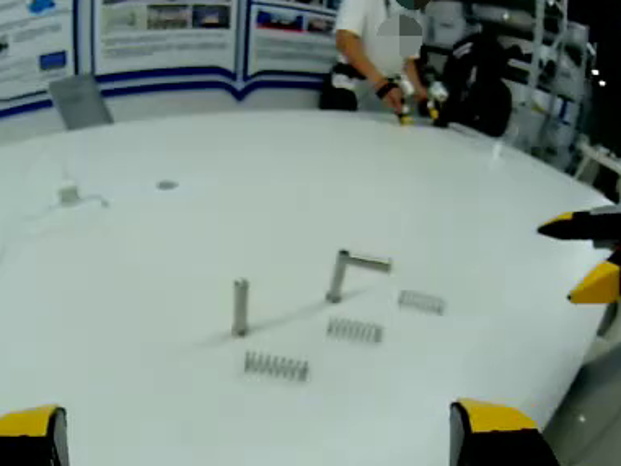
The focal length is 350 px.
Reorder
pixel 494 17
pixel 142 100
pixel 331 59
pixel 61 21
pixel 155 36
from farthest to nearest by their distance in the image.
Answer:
pixel 494 17
pixel 331 59
pixel 142 100
pixel 155 36
pixel 61 21

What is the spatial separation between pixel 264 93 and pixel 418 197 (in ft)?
6.645

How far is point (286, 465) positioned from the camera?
196 millimetres

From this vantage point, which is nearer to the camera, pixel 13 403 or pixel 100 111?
pixel 13 403

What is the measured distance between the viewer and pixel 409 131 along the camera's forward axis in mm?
1235

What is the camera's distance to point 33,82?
1.399 meters

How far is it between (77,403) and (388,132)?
3.766 ft

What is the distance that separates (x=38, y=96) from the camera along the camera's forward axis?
4.795 feet

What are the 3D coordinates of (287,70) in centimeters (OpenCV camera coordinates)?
(-13.4, -119.9, 236.3)

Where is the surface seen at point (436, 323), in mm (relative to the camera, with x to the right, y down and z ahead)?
(137, 94, 346)

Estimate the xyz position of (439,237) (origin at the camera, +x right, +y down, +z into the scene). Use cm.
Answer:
(20.3, 0.5, 51.9)

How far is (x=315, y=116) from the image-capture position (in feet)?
3.982

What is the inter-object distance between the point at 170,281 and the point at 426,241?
35.9 cm

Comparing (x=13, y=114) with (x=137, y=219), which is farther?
(x=13, y=114)

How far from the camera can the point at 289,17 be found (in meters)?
2.147

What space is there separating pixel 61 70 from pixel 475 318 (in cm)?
223.6

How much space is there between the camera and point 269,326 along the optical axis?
0.311 meters

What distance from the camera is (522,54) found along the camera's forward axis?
1806mm

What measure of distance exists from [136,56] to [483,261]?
2.121 metres

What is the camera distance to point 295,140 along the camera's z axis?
0.881m

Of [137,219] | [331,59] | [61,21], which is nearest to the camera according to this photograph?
[137,219]

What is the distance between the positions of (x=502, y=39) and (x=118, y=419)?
13.876ft

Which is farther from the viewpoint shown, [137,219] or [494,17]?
[494,17]
